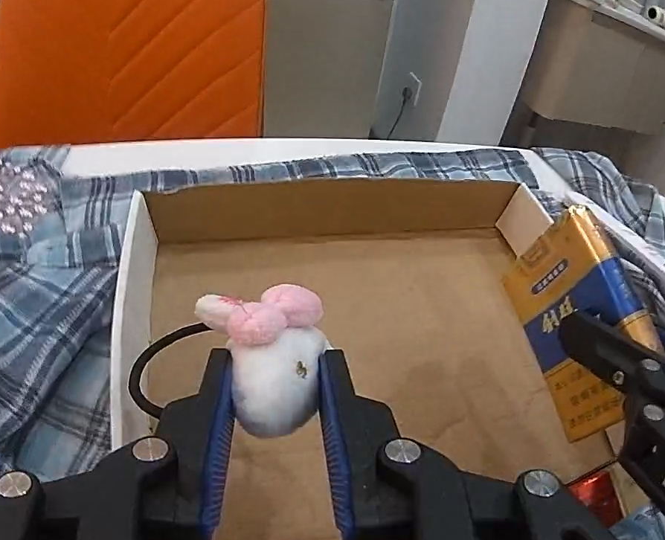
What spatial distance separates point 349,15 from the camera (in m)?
0.868

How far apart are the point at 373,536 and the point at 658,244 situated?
0.389 meters

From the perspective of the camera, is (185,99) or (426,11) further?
(426,11)

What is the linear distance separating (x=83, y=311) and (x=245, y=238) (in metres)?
0.102

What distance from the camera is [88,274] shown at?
0.736ft

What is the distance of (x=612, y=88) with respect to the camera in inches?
48.78

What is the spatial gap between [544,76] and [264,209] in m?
1.324

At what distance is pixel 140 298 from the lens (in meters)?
0.201

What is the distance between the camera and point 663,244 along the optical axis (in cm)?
32.8

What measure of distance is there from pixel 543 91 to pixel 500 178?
1.132 m

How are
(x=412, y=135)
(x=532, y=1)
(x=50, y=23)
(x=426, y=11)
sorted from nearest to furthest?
(x=50, y=23), (x=532, y=1), (x=426, y=11), (x=412, y=135)

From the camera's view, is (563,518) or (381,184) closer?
(563,518)

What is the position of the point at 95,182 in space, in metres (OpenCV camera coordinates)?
(-0.157, -0.058, 0.272)

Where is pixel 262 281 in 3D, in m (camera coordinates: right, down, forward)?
(-0.038, 0.006, 0.245)

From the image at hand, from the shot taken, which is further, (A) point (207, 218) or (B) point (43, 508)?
(A) point (207, 218)

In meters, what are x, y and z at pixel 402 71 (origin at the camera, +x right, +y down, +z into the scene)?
(0.247, -0.654, 1.414)

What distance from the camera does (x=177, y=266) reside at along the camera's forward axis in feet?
0.786

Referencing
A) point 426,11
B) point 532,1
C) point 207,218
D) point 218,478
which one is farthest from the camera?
point 426,11

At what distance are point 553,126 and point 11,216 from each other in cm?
211.9

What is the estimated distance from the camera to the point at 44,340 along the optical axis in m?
0.179

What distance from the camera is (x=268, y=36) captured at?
2.826ft

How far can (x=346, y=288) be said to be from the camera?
25.2 centimetres

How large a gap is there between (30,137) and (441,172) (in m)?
0.494
